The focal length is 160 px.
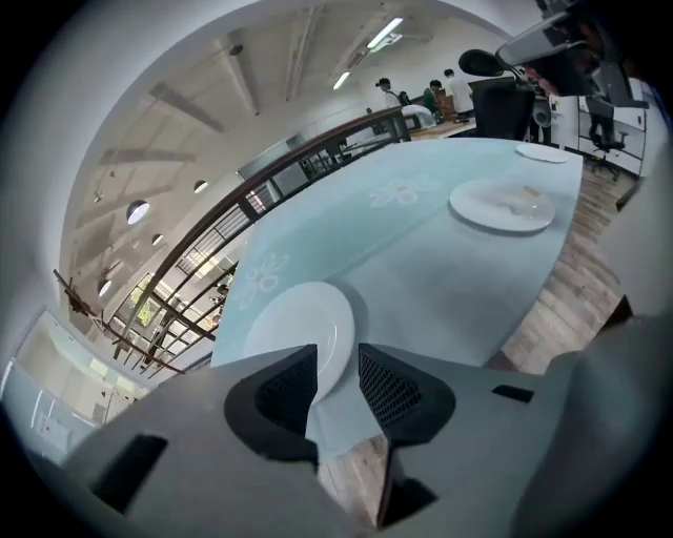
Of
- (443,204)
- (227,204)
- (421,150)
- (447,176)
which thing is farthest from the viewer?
(227,204)

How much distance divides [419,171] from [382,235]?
0.271 m

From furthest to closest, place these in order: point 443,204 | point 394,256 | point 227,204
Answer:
point 227,204
point 443,204
point 394,256

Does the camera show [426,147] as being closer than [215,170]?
Yes

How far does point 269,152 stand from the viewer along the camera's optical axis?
15.228ft

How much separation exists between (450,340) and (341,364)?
0.092 metres

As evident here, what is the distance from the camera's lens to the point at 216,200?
14.859 feet

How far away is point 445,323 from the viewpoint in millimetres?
110

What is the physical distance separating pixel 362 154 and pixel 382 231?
1.042m

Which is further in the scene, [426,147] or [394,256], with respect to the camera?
[426,147]

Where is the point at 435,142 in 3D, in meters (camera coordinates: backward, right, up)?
(-0.507, 0.431, 0.541)

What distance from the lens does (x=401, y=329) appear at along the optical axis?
0.125 m

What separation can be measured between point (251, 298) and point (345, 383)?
23.2cm

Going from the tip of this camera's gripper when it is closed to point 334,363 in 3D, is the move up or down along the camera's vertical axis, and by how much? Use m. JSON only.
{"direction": "down", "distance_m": 0.033}

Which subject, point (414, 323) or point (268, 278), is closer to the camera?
point (414, 323)

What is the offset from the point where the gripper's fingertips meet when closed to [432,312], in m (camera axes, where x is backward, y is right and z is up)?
(-0.011, 0.075, 0.015)

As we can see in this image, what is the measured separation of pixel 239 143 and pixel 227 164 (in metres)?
0.788

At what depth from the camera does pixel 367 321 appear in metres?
0.146

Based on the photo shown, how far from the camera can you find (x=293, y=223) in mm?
471

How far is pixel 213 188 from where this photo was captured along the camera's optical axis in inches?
169.70

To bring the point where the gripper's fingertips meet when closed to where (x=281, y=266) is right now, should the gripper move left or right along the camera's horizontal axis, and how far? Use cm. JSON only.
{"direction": "left", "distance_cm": 11.6}

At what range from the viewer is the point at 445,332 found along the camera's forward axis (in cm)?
10.5

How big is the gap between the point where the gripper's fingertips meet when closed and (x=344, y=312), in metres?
0.052

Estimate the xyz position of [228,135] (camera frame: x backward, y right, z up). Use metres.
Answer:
(-3.479, -3.313, 4.127)

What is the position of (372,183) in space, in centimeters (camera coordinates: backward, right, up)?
(-41.4, 10.6, 24.1)

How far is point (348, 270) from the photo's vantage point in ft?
0.683

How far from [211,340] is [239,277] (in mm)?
1729
